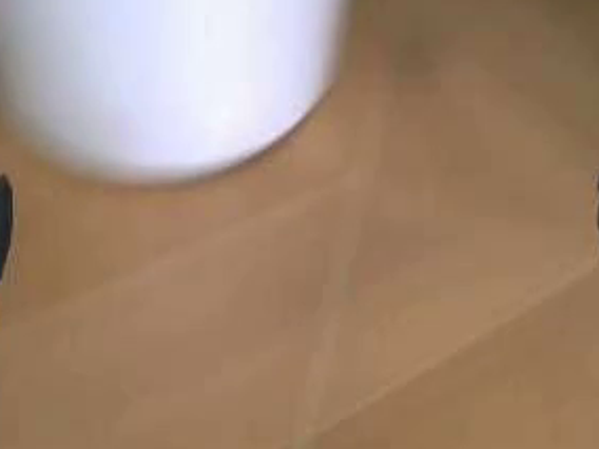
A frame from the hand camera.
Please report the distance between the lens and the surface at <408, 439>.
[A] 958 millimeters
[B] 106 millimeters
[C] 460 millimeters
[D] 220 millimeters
[C] 460 millimeters
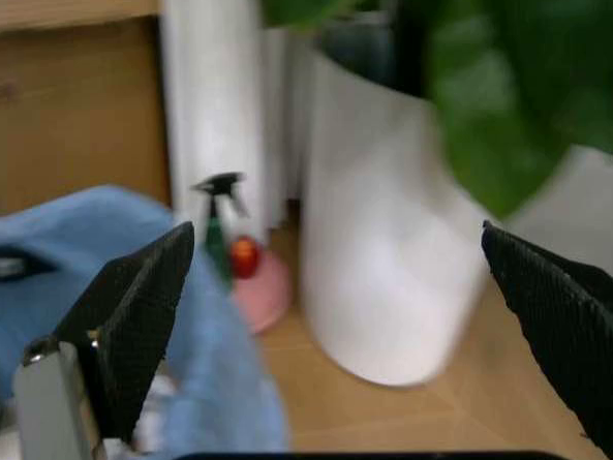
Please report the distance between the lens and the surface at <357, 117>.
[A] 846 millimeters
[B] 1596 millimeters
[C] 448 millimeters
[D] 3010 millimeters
[C] 448 millimeters
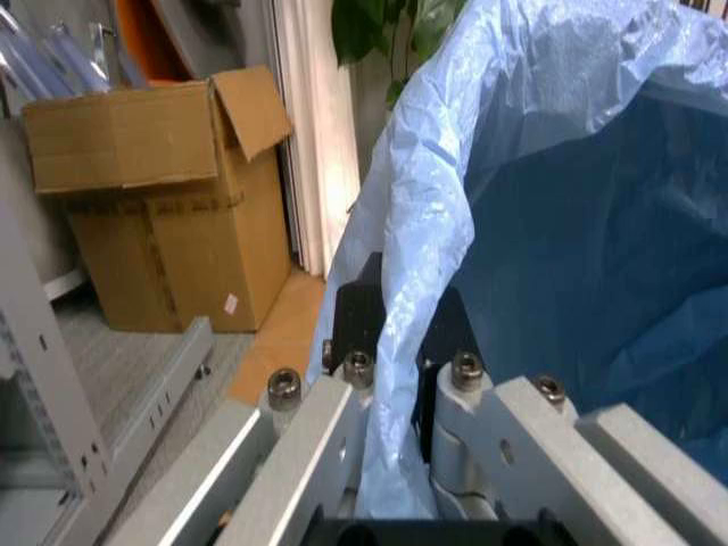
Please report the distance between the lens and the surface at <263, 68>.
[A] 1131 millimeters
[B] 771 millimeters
[A] 1131 millimeters
